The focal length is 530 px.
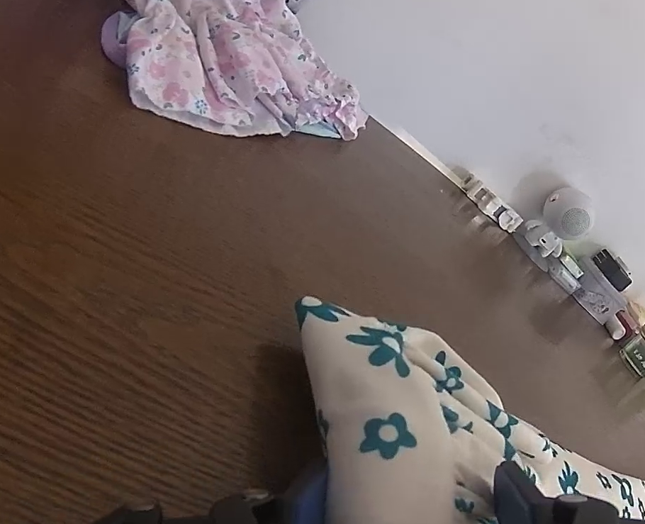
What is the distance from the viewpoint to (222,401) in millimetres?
167

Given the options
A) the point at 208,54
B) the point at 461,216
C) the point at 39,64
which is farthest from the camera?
the point at 461,216

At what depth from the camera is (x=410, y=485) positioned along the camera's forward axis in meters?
0.125

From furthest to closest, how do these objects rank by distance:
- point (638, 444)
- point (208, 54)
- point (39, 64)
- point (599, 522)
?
1. point (638, 444)
2. point (208, 54)
3. point (39, 64)
4. point (599, 522)

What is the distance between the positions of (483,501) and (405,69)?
0.658 m

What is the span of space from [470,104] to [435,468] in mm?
681

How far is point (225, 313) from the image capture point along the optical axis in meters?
0.203

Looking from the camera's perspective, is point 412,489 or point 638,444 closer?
point 412,489

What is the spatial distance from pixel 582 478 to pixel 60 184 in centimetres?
30.5

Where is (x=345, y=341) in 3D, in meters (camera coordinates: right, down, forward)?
(0.007, 0.026, 0.172)

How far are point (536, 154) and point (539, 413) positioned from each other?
533mm

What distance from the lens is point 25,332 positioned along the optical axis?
0.446 feet

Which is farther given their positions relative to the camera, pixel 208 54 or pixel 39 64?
pixel 208 54

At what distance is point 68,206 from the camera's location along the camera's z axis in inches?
7.37

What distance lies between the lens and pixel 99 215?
0.643 ft

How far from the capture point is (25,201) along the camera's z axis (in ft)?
0.567

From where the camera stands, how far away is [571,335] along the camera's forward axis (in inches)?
23.10

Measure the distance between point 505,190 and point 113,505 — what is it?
777 millimetres

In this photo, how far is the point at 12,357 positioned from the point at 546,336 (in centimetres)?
48.8

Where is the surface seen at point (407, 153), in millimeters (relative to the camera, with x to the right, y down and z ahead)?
(109, -145, 685)

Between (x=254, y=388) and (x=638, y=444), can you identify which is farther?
(x=638, y=444)

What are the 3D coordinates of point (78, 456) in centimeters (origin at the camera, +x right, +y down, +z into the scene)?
(-6.5, 4.7, 12.0)

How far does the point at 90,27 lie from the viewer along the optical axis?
32.5cm
